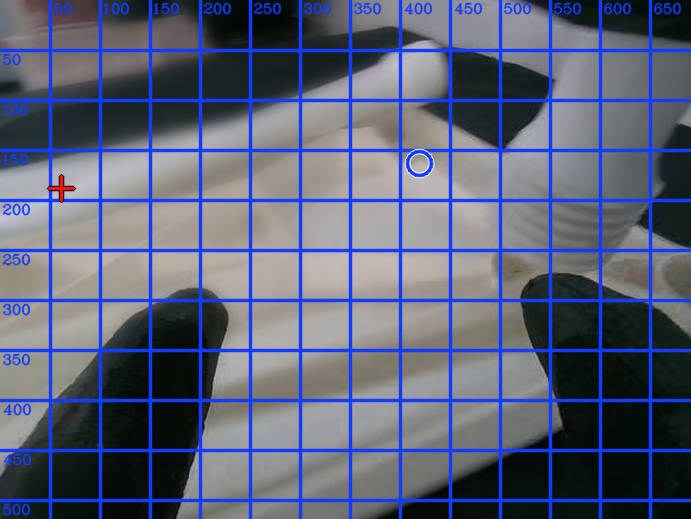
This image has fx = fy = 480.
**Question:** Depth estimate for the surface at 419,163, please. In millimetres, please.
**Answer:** That's 367 mm.

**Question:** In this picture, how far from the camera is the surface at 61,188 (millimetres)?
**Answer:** 331 mm, roughly.

